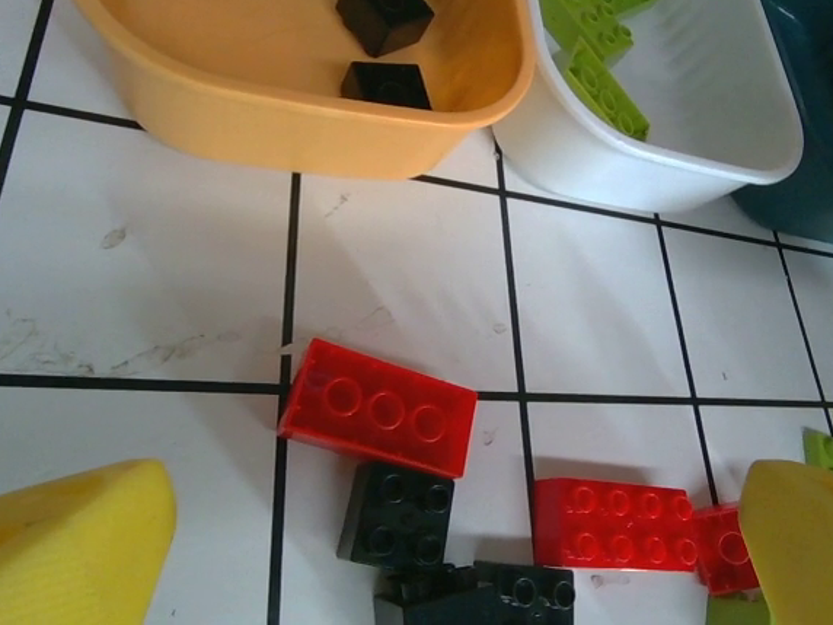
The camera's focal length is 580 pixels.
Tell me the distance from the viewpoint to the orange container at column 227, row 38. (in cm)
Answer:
approximately 24.8 centimetres
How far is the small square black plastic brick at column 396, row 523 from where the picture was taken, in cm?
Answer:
approximately 18.8 centimetres
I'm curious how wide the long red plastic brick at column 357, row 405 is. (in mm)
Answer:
approximately 33 millimetres
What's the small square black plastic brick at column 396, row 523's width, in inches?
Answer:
approximately 1.4 inches
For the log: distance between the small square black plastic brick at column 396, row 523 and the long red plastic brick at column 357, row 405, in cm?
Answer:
approximately 4.0 centimetres
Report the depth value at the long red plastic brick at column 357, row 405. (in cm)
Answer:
approximately 19.5 centimetres
